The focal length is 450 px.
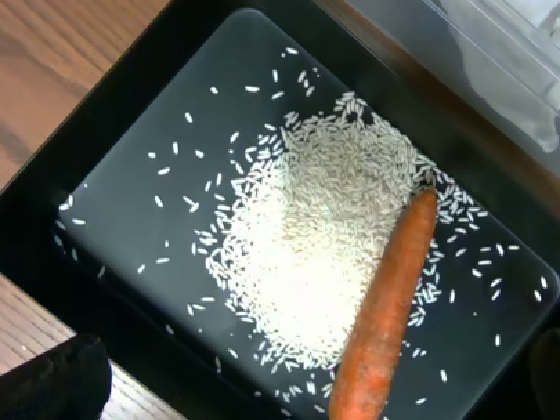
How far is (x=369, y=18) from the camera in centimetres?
24.4

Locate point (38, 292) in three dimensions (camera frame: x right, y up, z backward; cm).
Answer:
(-11.3, -3.8, -22.1)

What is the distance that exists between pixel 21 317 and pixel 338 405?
0.571 ft

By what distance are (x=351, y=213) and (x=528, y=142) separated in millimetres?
105

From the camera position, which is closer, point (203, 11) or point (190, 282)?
point (203, 11)

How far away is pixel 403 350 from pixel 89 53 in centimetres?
23.6

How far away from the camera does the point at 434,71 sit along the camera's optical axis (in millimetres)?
241

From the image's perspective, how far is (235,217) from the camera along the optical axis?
24.6 centimetres

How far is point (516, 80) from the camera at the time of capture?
0.601ft

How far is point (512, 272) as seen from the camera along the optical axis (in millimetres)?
247

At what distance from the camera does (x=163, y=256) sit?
0.248 meters

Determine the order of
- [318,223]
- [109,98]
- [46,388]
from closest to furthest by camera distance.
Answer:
1. [46,388]
2. [109,98]
3. [318,223]

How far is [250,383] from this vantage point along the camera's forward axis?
0.822 ft

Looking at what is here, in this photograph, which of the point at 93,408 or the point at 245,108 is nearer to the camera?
the point at 93,408

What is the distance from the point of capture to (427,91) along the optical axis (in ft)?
0.804

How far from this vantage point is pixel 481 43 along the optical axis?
17.5 cm

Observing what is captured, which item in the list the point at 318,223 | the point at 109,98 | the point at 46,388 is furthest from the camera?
the point at 318,223

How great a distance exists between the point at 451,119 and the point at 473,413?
6.62 inches

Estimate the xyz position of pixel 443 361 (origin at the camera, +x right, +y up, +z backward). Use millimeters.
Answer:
(93, -86, -249)

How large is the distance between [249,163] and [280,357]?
0.351 ft

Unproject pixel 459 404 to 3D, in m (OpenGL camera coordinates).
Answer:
(0.103, -0.111, -0.250)

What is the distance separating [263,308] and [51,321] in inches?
4.46

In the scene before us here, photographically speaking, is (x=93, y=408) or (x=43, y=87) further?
(x=43, y=87)
